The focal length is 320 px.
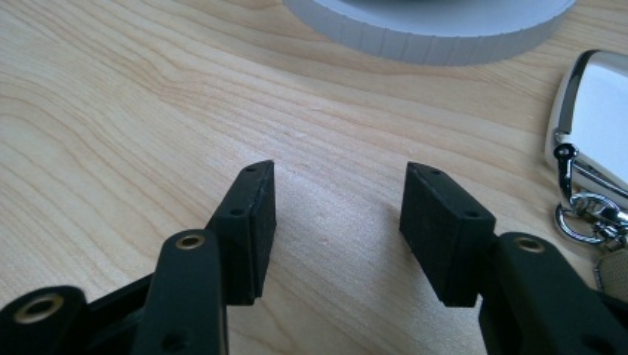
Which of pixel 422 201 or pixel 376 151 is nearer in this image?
pixel 422 201

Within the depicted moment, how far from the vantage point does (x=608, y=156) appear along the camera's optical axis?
4.32 inches

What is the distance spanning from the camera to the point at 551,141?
11.6 centimetres

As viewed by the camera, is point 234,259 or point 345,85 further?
point 345,85

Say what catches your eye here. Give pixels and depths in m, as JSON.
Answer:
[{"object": "key fob", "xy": [593, 126], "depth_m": 0.116}]

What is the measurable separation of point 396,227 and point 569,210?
0.188 feet

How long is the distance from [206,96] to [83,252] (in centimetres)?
7.4

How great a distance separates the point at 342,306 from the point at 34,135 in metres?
0.135

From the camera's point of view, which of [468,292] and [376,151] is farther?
[376,151]

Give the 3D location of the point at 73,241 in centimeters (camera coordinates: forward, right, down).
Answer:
(10.5, -7.9, 2.1)

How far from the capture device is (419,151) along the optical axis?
0.124 metres

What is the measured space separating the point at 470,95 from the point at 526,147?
3.2cm

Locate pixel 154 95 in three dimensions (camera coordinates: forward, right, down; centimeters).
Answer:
(13.8, -6.8, -3.5)

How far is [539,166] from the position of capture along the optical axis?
4.76 inches

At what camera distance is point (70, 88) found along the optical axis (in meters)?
0.140

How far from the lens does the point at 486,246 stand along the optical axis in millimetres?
68

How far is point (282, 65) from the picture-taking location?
14.7 centimetres

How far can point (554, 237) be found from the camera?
107 millimetres
